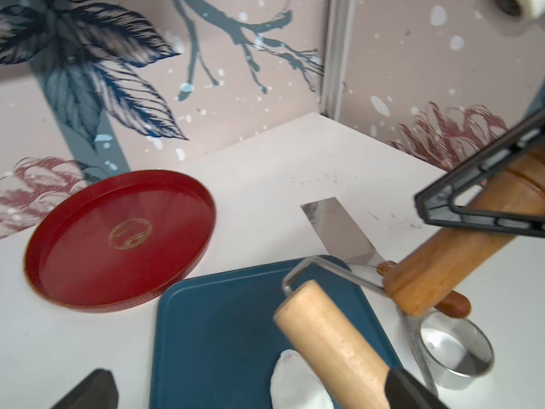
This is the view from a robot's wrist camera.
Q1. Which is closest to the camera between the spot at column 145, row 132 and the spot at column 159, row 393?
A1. The spot at column 159, row 393.

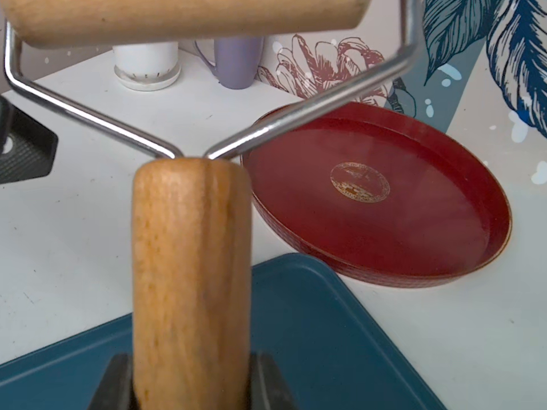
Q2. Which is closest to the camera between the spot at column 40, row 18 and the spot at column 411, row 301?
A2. The spot at column 40, row 18.

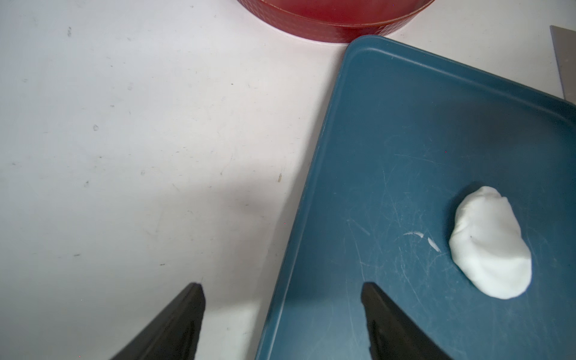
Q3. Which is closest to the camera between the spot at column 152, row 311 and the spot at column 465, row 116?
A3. The spot at column 152, row 311.

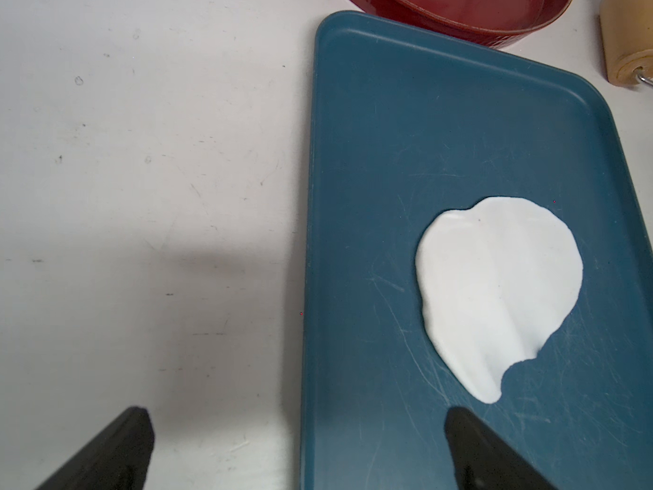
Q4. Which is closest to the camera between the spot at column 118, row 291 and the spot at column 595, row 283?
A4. The spot at column 118, row 291.

